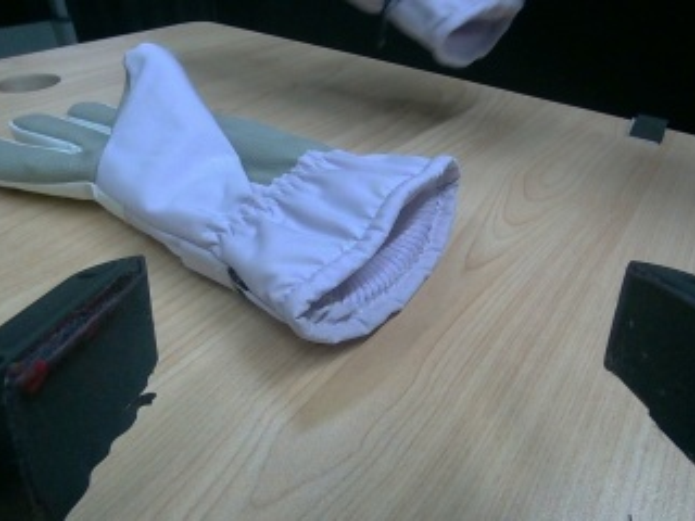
Between the grey-palmed glove at column 235, row 205 and the point at column 672, row 233, the one that lies farther from the camera is the point at column 672, row 233.
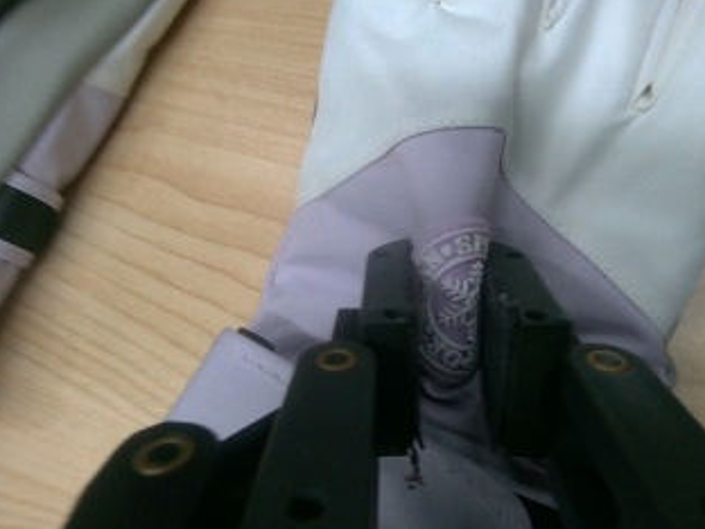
Between the snowflake badge at column 453, row 301 and the point at column 231, row 261, the one that lies farther from the camera is the point at column 231, row 261.
